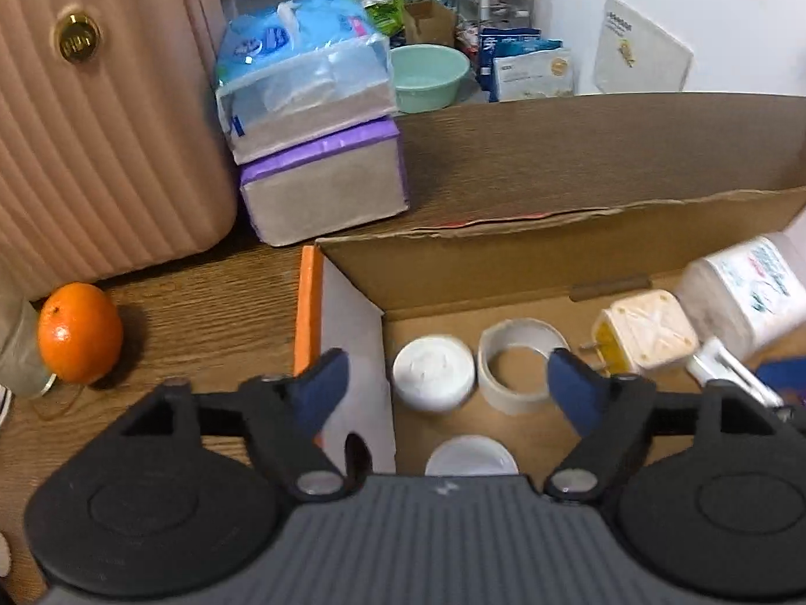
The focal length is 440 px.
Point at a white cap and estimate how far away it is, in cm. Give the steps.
Location: (433, 371)
Edge pixels: (392, 373), (474, 373)
Size in pixels = 474 - 392 = 82 px
Real size ~ 4.1 cm
Distance = focal length * real size / size in pixels = 440 * 4.1 / 82 = 22.0 cm
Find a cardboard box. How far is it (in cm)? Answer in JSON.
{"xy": [430, 22], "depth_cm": 184.2}
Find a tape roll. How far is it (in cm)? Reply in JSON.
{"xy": [521, 332], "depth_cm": 21.4}
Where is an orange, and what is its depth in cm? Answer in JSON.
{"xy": [88, 332], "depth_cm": 18.5}
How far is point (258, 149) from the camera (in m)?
0.226
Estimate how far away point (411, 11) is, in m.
1.976
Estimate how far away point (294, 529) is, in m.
0.047
